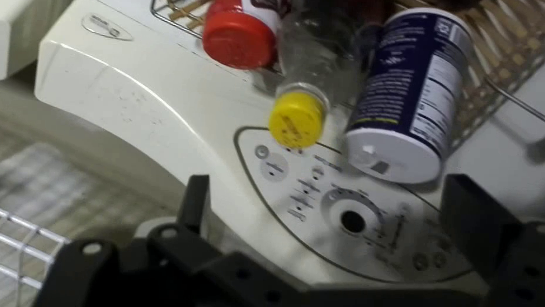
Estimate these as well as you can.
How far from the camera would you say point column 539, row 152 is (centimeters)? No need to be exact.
around 54 centimeters
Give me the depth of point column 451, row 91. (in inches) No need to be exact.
around 14 inches
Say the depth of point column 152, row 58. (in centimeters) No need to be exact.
around 53 centimeters
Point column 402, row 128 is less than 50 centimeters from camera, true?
yes
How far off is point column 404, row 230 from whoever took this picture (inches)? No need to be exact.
around 22 inches
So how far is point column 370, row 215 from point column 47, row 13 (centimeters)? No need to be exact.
around 49 centimeters
